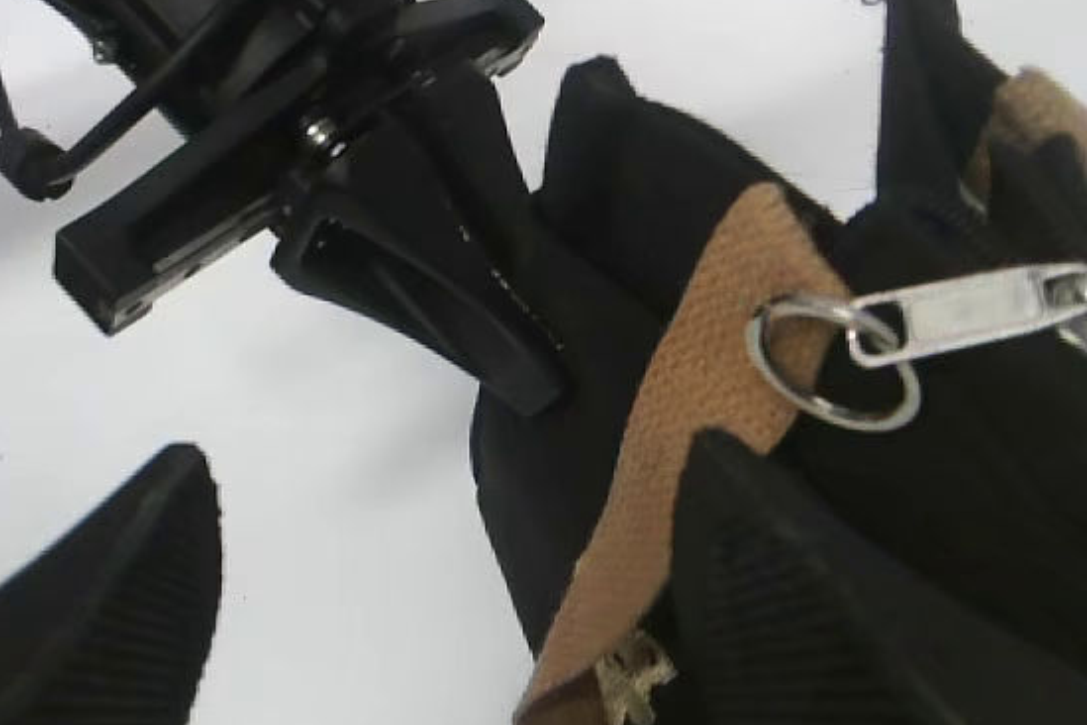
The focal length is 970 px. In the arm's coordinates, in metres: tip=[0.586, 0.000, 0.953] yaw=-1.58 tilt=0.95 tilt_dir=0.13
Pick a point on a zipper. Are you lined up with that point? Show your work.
Zipper: pixel (907, 343)
Where the gripper would land, going straight down: (542, 675)
Error right in the picture ≈ 0.061 m
Error up in the picture ≈ 0.023 m
Picture right, in the arm's axes = (cos(yaw), sin(yaw)) = (cos(-1.58), sin(-1.58)) = (-0.009, -1.000)
Picture up, in the arm's axes = (-sin(yaw), cos(yaw)) = (1.000, -0.009)
Move = error right · picture right + error up · picture up = 0.061 · (-0.009, -1.000) + 0.023 · (1.000, -0.009) = (0.022, -0.061) m
Goal = tip + move = (0.586, 0.000) + (0.022, -0.061) = (0.608, -0.061) m
Distance to move = √(0.022² + (-0.061)²) = 0.065 m
Lined up (within 0.02 m)? 0.065 ≥ 0.02, so no
